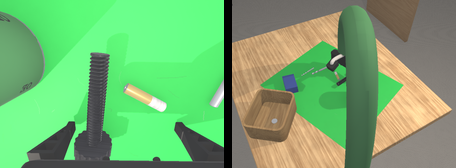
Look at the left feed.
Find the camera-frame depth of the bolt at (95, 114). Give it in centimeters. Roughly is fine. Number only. 10
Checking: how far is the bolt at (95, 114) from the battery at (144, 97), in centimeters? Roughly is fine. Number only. 5
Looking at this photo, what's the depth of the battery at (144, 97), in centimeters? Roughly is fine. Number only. 11
